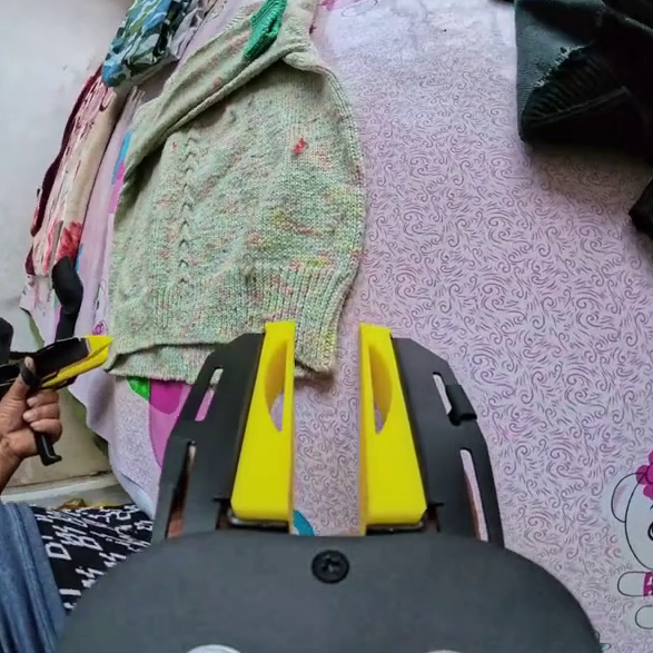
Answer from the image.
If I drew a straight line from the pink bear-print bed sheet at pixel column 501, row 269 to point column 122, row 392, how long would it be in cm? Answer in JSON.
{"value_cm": 51.4}
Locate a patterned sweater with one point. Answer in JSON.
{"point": [243, 201]}
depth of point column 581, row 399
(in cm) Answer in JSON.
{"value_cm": 14.9}
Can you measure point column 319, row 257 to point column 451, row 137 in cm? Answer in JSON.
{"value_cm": 14.4}
